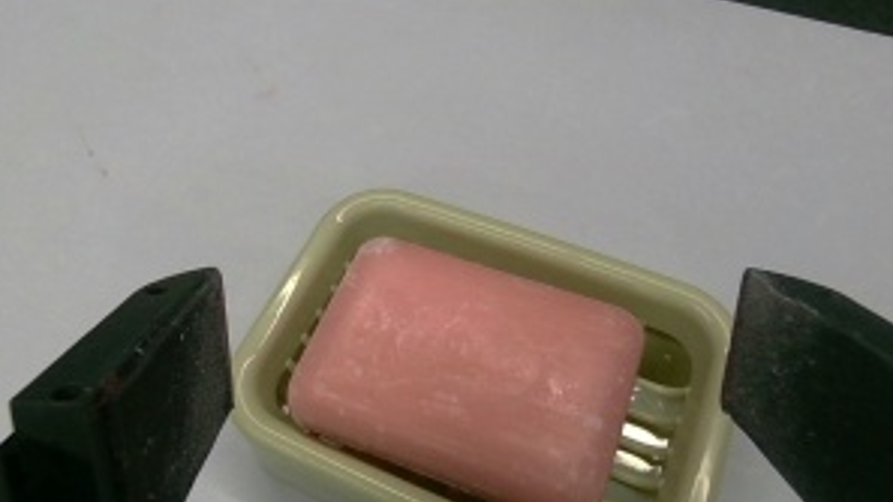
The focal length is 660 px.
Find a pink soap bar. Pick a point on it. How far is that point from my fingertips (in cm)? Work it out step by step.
Where the fingertips would meet: at (474, 320), depth ~ 11.2 cm
Pink soap bar: at (464, 377), depth ~ 15.1 cm
Ahead = object depth - fingertip depth = 15.1 - 11.2 = 3.9 cm
Right of the fingertips ~ 0.1 cm
Down from the fingertips ~ 1.5 cm
Straight-line distance = sqrt(ahead**2 + right**2 + down**2) = sqrt(3.9**2 + 0.1**2 + 1.5**2) = 4.2 cm
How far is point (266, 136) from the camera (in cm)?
25.7
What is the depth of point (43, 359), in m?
0.21
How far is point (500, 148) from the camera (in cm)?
24.6
